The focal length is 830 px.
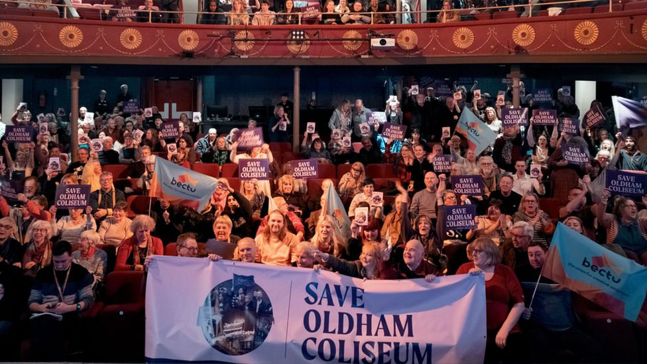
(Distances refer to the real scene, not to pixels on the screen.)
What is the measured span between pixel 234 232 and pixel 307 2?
468 inches

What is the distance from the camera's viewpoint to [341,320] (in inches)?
288

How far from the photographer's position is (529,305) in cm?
746

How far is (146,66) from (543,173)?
959 cm

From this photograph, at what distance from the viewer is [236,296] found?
24.3 feet

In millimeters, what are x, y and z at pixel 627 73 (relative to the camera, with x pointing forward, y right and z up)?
(17000, 6218, 2211)

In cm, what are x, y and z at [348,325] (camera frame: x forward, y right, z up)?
(730, 22, -126)

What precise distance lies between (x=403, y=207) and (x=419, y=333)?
9.78 feet

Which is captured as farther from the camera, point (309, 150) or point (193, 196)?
point (309, 150)

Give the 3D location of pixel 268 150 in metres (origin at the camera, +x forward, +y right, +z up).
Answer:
(13.97, -0.92, 0.52)

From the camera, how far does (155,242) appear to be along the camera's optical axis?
8.94m

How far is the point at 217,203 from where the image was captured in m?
10.8

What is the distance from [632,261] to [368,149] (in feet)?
26.7

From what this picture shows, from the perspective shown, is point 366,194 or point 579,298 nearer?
point 579,298

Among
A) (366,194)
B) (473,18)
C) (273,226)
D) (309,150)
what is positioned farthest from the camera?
(473,18)

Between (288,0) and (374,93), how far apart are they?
491 centimetres

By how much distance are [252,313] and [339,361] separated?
0.87 meters

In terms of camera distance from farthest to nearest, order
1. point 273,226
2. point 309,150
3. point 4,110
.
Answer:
point 4,110
point 309,150
point 273,226

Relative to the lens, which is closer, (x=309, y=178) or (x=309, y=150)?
(x=309, y=178)

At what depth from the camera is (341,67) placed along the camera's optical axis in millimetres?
19000

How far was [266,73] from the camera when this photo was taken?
773 inches

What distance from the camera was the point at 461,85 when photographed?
23672mm

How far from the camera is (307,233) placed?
36.4 feet
